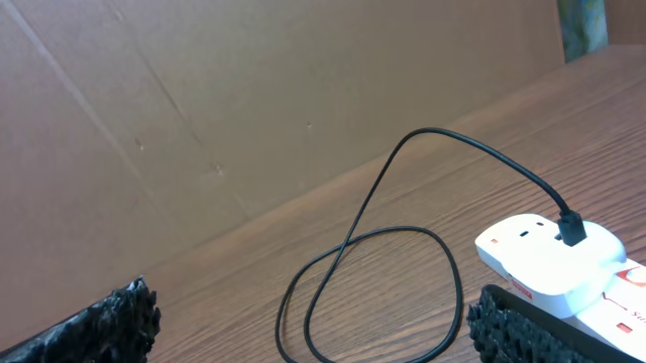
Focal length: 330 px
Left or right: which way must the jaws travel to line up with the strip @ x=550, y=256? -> right
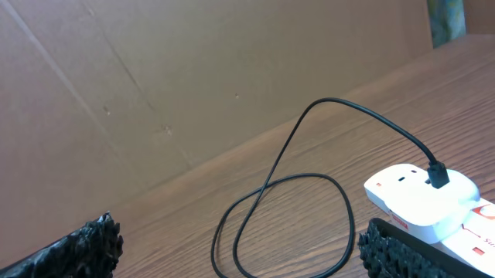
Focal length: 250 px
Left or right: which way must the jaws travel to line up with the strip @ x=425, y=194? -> right
